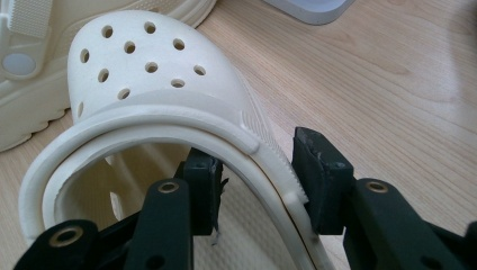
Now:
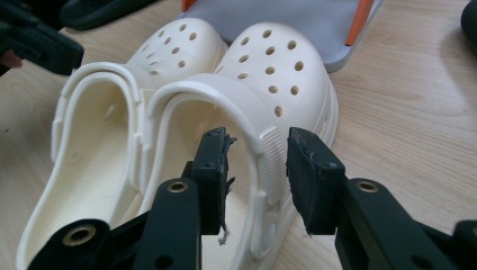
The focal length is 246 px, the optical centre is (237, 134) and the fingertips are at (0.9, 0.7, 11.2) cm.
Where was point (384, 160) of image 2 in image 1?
[346, 137]
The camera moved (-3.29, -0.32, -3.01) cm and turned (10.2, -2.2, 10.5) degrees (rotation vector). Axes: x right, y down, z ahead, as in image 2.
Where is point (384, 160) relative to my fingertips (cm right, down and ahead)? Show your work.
In image 1: (346, 137)
Lens distortion: small
Corrected for the turn = (346, 137) rotated by (-10.2, 2.2, -10.5) degrees = (361, 160)
Disparity in x = 361 − 384 = -23 px
Pixels from centre = 361 − 237 = 124 px
Depth = (focal length × move right − pixels from centre × move ahead) ÷ disparity = (246 × (-3.29) − 124 × (-3.01)) ÷ (-23) = (-809.34 − (-373.24)) ÷ (-23) = -436.1 ÷ (-23) = 19.0 cm
Right of the camera = (x − centre x) × depth ÷ focal length = (384 − 237) × 19.0 ÷ 246 = 11.4 cm
Down from the camera = (y − centre y) × depth ÷ focal length = (160 − 134) × 19.0 ÷ 246 = 2.0 cm
From the fingertips = (right, down, depth) − fingertips = (11.4, 2.0, 19.0) − (0.9, 0.7, 11.2) = (10.5, 1.3, 7.8) cm
Between the fingers? no
